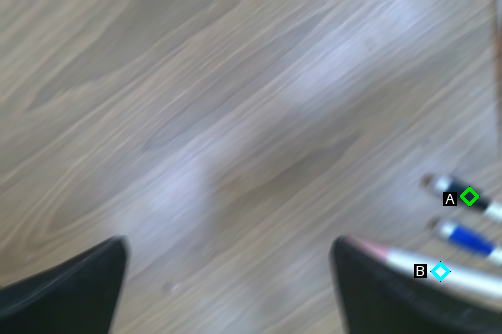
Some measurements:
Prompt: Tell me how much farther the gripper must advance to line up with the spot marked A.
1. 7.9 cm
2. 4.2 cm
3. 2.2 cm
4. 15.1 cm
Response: 1.

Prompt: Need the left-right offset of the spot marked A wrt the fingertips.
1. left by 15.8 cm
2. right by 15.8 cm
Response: 2.

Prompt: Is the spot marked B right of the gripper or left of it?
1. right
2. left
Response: 1.

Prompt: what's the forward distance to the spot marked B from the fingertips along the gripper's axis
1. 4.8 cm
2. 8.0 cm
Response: 1.

